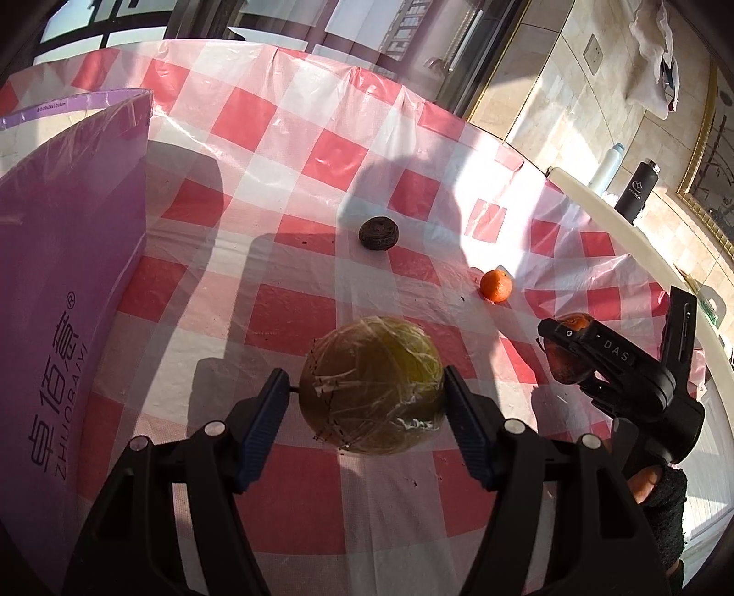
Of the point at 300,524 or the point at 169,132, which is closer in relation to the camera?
the point at 300,524

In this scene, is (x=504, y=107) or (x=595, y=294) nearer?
(x=595, y=294)

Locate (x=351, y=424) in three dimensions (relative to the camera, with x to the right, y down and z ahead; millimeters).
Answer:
(-4, 38, 82)

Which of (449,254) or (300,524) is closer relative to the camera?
(300,524)

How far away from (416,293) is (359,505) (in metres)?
0.19

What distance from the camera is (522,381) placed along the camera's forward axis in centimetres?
22.4

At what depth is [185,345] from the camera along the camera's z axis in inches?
5.24

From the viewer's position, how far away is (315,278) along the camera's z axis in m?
0.22

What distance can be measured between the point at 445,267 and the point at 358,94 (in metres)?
0.22

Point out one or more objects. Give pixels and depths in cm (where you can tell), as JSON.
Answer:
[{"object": "red-and-white checked tablecloth", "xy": [293, 321], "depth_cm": 17.8}, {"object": "small dark wrinkled fruit", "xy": [379, 234], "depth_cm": 26.7}, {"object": "white bottle", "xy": [608, 167]}, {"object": "black bottle", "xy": [637, 193]}, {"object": "small orange", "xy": [496, 284], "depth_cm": 29.3}, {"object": "purple box", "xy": [69, 284]}]

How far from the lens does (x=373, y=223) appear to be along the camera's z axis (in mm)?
275

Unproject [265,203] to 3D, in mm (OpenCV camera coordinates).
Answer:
(-103, -101, 265)

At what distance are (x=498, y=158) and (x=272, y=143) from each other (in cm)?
27.2

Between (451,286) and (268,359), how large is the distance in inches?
8.26

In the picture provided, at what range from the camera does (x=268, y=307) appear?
6.97 inches

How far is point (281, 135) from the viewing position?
241 mm

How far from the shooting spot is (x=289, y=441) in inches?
4.81

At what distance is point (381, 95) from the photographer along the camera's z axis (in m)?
0.23
